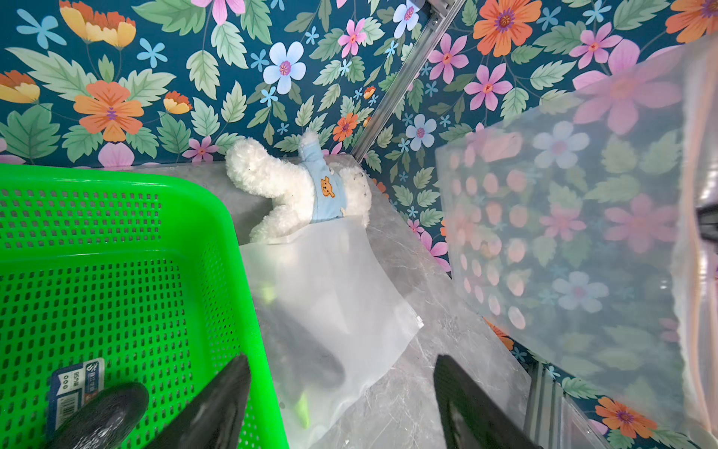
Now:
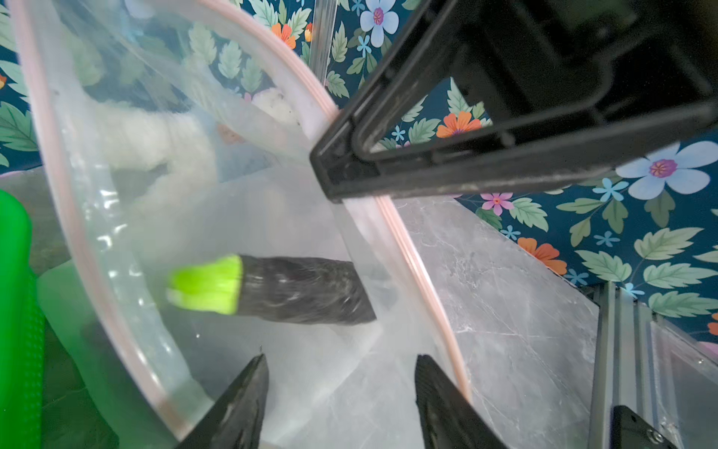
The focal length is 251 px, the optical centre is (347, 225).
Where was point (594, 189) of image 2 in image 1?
[538, 293]
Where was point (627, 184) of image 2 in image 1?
[558, 296]
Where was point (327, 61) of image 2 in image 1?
[371, 143]
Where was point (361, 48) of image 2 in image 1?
[401, 146]
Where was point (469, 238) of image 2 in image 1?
[454, 305]
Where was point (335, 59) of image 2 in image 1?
[378, 144]
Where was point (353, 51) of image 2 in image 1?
[395, 145]
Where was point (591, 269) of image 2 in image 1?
[529, 351]
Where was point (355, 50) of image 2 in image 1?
[396, 145]
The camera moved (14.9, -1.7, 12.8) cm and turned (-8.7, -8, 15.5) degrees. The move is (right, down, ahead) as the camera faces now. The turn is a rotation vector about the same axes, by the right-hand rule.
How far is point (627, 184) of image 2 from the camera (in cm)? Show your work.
In image 1: (558, 296)
Lens distortion: small
Corrected for the turn = (558, 296) rotated by (8.7, 8, -15.5) degrees = (630, 193)
Shift in y = 193 - 184 = 9 px, too small to triangulate
Depth by eye ≈ 38.1 cm
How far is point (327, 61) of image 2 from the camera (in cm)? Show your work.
In image 1: (371, 143)
Lens distortion: small, but non-square pixels can throw off triangulation
Depth by eye ≈ 62.4 cm
